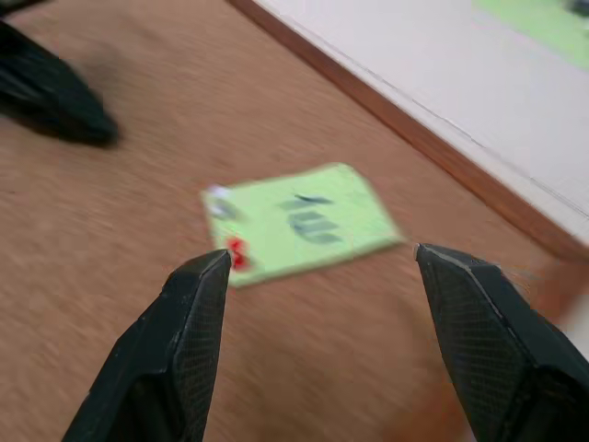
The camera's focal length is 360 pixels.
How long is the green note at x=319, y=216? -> 8.1 centimetres
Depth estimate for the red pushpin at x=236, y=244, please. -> 15.6 centimetres
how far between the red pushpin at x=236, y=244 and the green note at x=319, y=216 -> 4.1 centimetres
